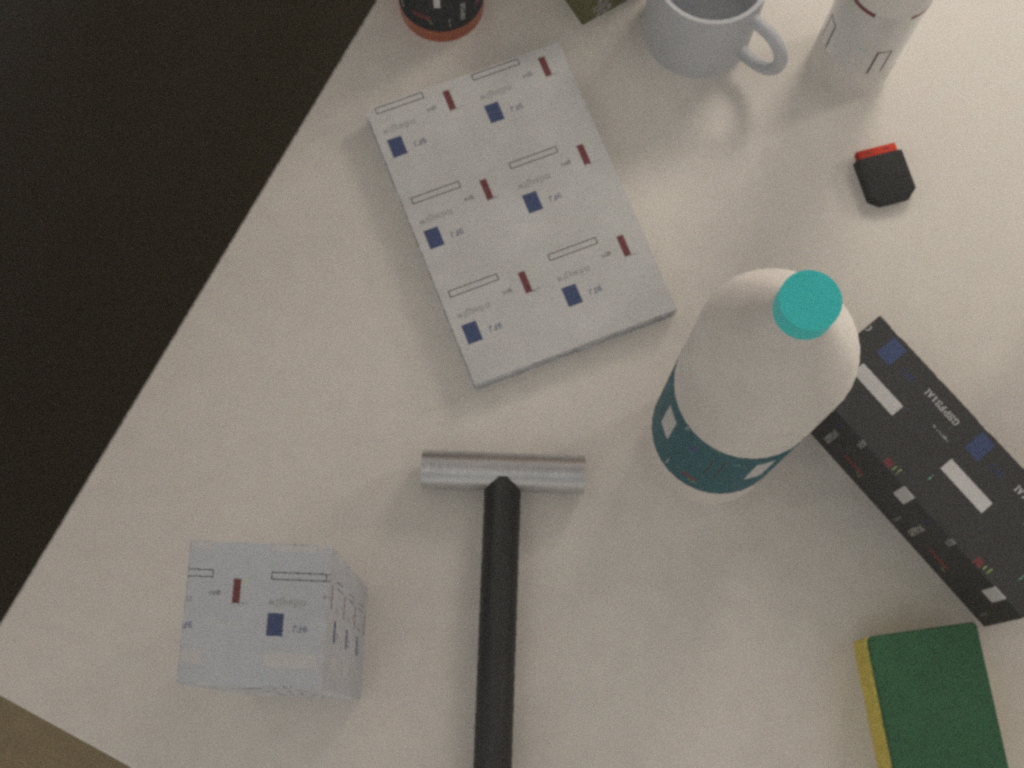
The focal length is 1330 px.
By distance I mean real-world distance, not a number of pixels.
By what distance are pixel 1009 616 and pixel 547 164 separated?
43.7 cm

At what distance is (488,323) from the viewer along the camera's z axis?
36.51 inches

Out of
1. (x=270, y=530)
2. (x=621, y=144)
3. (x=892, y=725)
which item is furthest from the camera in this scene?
(x=621, y=144)

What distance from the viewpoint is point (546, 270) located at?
93.8 centimetres

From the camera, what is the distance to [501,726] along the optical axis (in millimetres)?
850

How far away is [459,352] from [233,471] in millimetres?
177

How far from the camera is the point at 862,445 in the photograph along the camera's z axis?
33.86 inches

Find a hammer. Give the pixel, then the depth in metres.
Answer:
(499, 570), 0.875 metres

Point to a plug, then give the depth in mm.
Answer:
[883,175], 965 mm

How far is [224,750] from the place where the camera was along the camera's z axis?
0.868 metres

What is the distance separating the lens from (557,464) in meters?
0.893

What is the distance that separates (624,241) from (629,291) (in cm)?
3.8

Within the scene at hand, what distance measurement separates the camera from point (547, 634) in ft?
2.918

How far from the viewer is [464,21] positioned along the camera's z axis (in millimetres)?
982

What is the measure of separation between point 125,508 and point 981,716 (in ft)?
1.898

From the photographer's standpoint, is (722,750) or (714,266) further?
(714,266)

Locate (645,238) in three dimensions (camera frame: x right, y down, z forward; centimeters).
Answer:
(9.5, -10.4, 94.6)

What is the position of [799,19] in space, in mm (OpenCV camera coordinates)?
(218, -277, 1009)

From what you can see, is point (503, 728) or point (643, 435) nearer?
point (503, 728)
